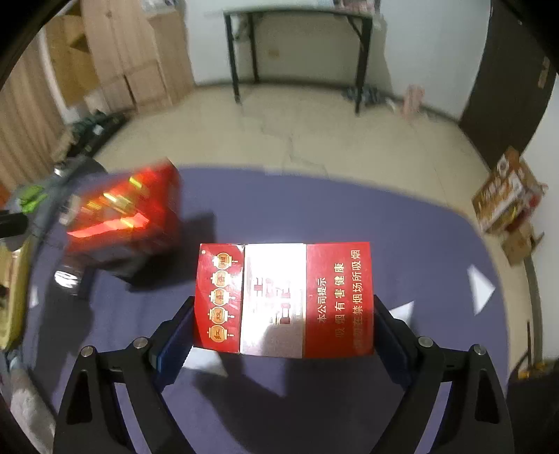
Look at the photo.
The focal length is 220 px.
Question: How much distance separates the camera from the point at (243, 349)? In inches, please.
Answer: Approx. 3.4 in

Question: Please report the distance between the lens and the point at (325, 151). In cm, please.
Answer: Approx. 114.4 cm

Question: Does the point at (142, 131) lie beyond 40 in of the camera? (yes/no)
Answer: Yes

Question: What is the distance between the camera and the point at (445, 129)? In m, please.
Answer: Approx. 1.486 m

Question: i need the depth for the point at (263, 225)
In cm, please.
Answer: Approx. 19.9 cm

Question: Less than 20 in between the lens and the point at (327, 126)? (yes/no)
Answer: No

